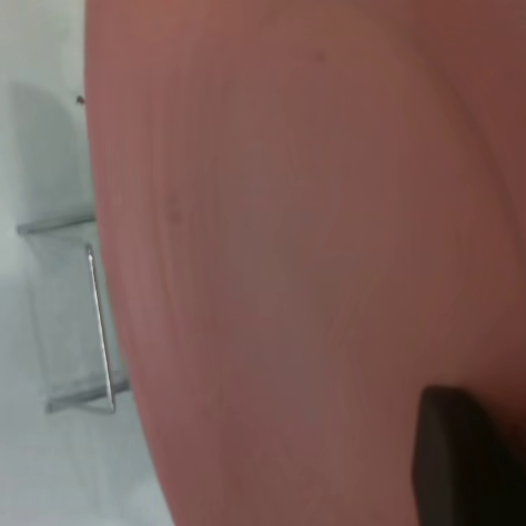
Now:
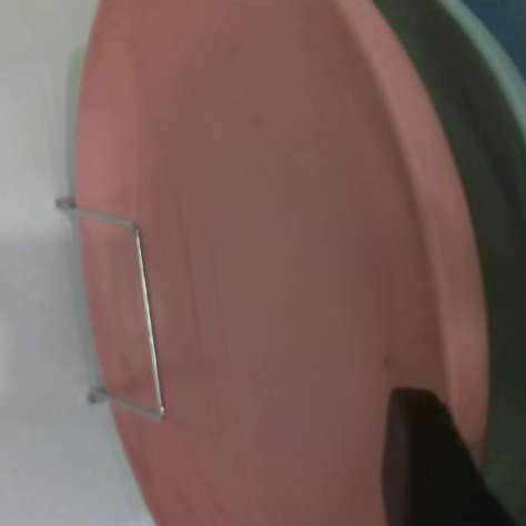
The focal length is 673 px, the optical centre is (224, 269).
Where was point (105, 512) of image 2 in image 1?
[67, 515]
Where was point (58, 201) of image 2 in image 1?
[19, 228]
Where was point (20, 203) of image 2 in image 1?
out of view
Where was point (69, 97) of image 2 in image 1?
[30, 135]
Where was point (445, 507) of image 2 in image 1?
on the gripper
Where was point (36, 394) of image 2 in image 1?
[0, 406]
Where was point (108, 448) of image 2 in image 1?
[68, 456]
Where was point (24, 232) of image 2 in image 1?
out of view
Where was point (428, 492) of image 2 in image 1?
on the gripper
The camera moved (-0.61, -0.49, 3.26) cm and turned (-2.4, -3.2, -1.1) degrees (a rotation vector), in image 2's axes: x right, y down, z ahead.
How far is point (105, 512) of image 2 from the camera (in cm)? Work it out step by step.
Match in image 1: (67, 515)
Lens distortion: small
With the camera's turn undone = (67, 515) rotated by (2.4, 3.2, 1.1) degrees = (104, 478)
Shift in y = 478 - 512 = -34 px
Pixels from centre = 478 - 269 = 209 px
Depth = (focal length · move down - pixels from centre · move ahead) / shift = (673 · (-0.49) - 209 · 3.26) / (-34) = (-329.77 - 681.34) / (-34) = -1011.11 / (-34) = 29.7 cm
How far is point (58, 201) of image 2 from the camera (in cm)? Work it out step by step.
Match in image 1: (19, 228)
Lens distortion: small
With the camera's turn undone = (19, 228) rotated by (2.4, 3.2, 1.1) degrees = (60, 197)
Shift in y = 197 - 201 = -4 px, too small to triangulate
Depth by eye ≈ 29.0 cm
